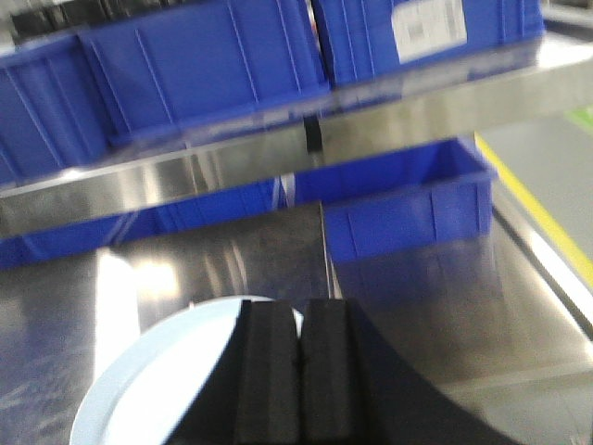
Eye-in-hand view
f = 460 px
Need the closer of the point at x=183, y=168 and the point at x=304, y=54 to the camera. Of the two, the point at x=183, y=168 and the point at x=304, y=54, the one nearest the camera is the point at x=183, y=168.
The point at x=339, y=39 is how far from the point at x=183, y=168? The real-world distance between the point at x=183, y=168 and the point at x=339, y=39 is approximately 31.0 cm.
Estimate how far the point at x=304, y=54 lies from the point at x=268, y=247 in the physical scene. In the real scene, the point at x=268, y=247 and the point at x=304, y=54 are separated by 32.7 cm, point to point.
